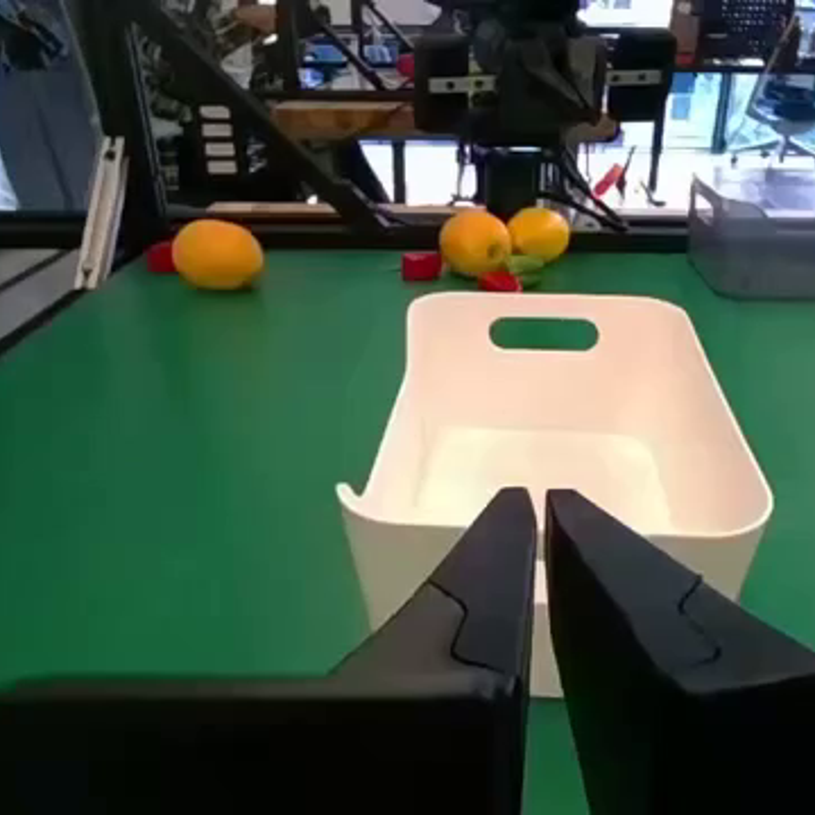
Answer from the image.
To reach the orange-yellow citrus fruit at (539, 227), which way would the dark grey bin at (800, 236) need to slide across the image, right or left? Left.
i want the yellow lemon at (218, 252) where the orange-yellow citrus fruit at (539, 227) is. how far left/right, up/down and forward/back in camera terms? 261 mm right, 30 mm up, 44 mm forward.
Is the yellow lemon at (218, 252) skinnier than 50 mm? Nope.
